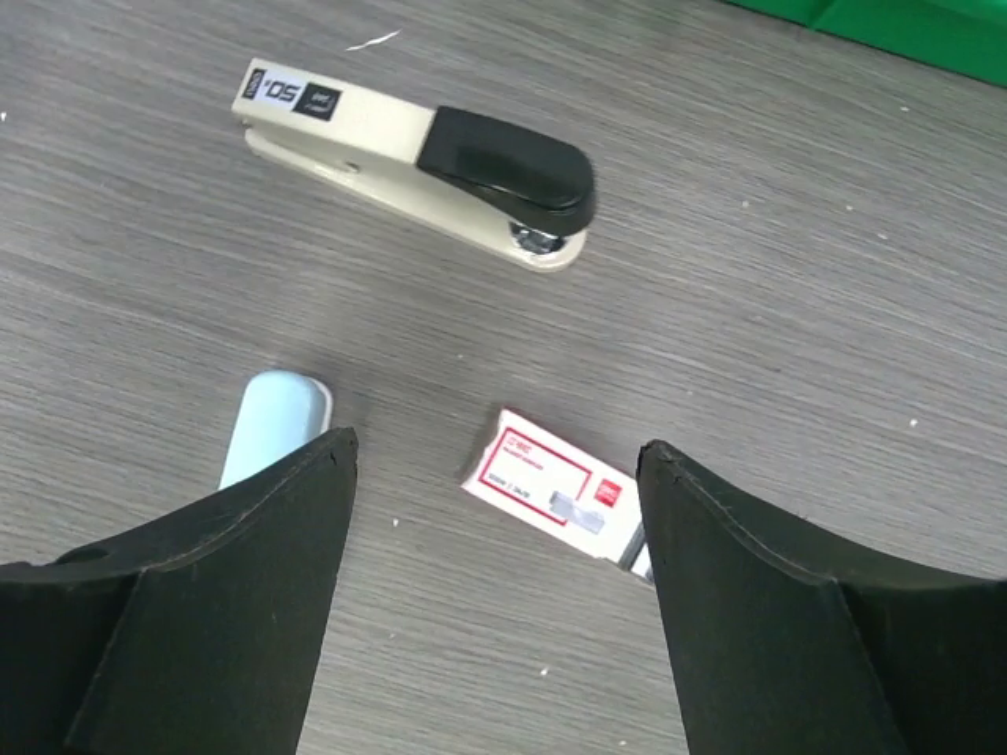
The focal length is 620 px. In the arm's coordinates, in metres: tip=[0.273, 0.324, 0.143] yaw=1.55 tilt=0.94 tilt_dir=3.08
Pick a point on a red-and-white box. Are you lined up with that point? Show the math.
Red-and-white box: pixel (529, 472)
Going straight down, the gripper lands at: (483, 434)
Gap right in the picture ≈ 0.019 m
Gap up in the picture ≈ -0.016 m
Picture right, in the arm's axes = (cos(yaw), sin(yaw)) = (cos(1.55), sin(1.55)) = (0.021, 1.000)
Picture up, in the arm's axes = (-sin(yaw), cos(yaw)) = (-1.000, 0.021)
Move = gap right · picture right + gap up · picture up = 0.019 · (0.021, 1.000) + (-0.016) · (-1.000, 0.021) = (0.016, 0.019) m
Goal = tip + move = (0.273, 0.324) + (0.016, 0.019) = (0.289, 0.343) m
Length of the move = √(0.016² + 0.019²) = 0.025 m
Lined up (within 0.02 m)? 0.025 ≥ 0.02, so no
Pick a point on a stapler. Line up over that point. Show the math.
Stapler: pixel (488, 181)
Going straight down, the gripper lands at: (483, 434)
Gap right in the picture ≈ -0.001 m
Gap up in the picture ≈ 0.090 m
Picture right, in the arm's axes = (cos(yaw), sin(yaw)) = (cos(1.55), sin(1.55)) = (0.021, 1.000)
Picture up, in the arm's axes = (-sin(yaw), cos(yaw)) = (-1.000, 0.021)
Move = gap right · picture right + gap up · picture up = -0.001 · (0.021, 1.000) + 0.090 · (-1.000, 0.021) = (-0.090, 0.001) m
Goal = tip + move = (0.273, 0.324) + (-0.090, 0.001) = (0.183, 0.325) m
Length of the move = √((-0.090)² + 0.001²) = 0.090 m
Already lined up (within 0.02 m)? 0.090 ≥ 0.02, so no
